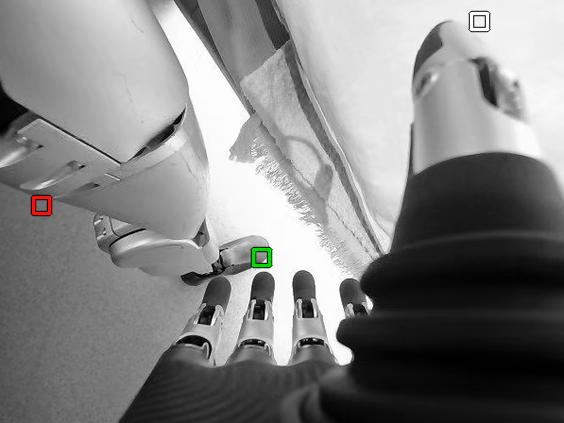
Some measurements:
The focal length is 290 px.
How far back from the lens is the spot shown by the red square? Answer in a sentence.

I'd say 585 mm.

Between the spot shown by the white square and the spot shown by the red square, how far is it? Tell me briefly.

Close to 745 mm.

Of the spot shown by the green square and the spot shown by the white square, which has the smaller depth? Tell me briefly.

the spot shown by the white square

